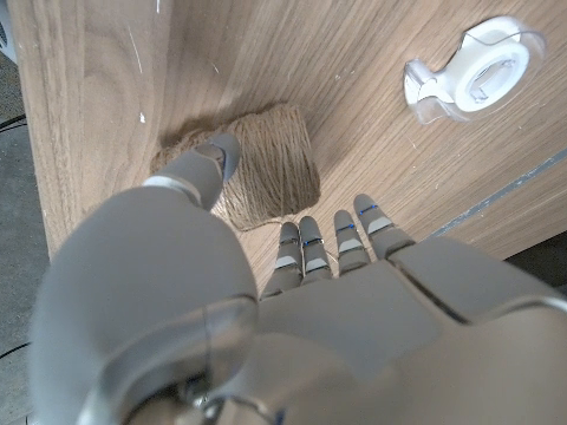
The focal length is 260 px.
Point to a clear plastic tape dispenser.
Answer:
(478, 77)

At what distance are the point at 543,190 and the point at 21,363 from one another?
1211 mm

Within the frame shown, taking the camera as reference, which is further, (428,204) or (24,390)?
(24,390)

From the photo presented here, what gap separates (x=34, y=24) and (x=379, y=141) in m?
0.239

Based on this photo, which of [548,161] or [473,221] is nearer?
[548,161]

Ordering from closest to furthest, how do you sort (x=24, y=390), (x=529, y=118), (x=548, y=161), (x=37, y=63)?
(x=37, y=63) → (x=529, y=118) → (x=548, y=161) → (x=24, y=390)

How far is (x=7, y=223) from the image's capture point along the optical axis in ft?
2.780

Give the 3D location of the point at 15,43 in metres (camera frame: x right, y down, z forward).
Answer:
(-0.143, -0.083, 0.137)

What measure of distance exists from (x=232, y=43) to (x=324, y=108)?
7.8cm

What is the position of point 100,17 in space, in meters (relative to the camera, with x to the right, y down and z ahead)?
(-0.095, -0.094, 0.136)

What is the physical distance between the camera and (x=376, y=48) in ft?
0.575

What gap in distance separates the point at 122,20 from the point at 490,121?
291 mm

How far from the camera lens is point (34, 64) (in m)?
0.145

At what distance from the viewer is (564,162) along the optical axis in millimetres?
316

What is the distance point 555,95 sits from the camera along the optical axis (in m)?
0.234

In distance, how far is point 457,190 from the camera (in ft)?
1.054

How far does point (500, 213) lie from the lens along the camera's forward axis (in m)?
0.383

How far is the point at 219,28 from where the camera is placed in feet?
0.492

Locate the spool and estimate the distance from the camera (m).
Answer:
(271,165), 0.157 m
